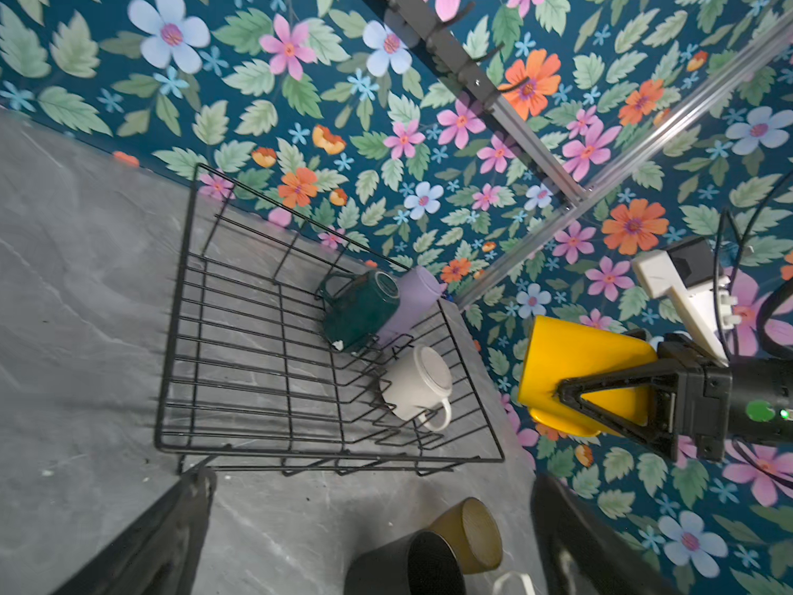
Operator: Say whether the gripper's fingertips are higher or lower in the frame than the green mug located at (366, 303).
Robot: Lower
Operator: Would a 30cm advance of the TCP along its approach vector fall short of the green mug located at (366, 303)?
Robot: Yes
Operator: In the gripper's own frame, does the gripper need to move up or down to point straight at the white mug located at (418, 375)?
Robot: Down
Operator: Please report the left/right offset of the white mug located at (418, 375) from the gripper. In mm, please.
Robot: 71mm right
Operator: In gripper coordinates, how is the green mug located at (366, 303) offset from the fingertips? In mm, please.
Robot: 3mm left, 150mm down, 377mm forward
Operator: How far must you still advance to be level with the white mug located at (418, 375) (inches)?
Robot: About 13.3in
